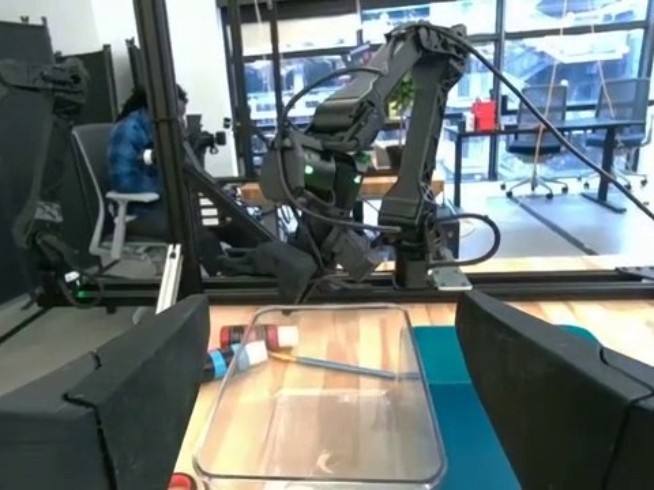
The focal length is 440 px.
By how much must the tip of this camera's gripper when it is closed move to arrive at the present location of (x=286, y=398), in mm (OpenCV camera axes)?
(-48, 149, 372)

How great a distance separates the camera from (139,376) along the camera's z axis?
0.222 feet

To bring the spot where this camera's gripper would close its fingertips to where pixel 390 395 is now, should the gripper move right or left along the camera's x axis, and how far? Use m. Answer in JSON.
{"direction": "right", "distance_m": 0.063}

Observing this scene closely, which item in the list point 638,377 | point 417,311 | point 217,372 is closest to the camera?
point 638,377

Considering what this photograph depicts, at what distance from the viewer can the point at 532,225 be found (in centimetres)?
362.6

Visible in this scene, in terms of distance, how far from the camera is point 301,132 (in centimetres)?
47.9

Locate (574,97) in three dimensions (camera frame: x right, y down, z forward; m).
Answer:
(2.279, -1.367, 4.207)

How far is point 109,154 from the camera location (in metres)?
2.045

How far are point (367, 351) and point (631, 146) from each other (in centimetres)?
470.2

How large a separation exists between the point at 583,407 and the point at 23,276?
336.7 cm

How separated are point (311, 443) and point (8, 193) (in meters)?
2.984

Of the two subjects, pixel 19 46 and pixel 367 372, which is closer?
pixel 367 372

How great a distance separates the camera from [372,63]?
1.844ft

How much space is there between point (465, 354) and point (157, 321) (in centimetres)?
6.9

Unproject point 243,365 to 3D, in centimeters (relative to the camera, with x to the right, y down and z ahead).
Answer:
(-10.1, 14.4, 52.8)

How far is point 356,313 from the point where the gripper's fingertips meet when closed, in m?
0.559

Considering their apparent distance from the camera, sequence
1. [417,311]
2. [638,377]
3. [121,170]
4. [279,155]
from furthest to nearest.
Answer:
[121,170]
[417,311]
[279,155]
[638,377]

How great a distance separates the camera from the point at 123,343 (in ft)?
0.248

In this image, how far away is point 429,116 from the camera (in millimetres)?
648

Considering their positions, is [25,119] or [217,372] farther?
[25,119]

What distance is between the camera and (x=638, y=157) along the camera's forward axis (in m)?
4.284

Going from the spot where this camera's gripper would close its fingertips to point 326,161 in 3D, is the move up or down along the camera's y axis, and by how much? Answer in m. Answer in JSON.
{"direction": "up", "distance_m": 0.112}

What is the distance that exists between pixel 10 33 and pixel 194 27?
1.461 meters

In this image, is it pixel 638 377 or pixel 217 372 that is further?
pixel 217 372

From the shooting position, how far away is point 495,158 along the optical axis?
4383 mm

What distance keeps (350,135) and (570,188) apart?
4.606 m

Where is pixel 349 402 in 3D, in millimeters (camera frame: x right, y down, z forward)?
(23, 166, 474)
